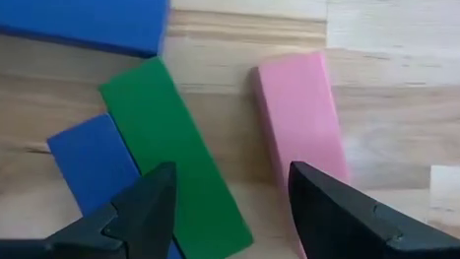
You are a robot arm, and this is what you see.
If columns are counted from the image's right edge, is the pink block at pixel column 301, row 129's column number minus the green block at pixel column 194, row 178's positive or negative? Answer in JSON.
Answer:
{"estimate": "negative"}
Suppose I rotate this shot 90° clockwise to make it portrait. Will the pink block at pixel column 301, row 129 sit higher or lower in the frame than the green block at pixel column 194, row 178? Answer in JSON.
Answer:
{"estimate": "lower"}
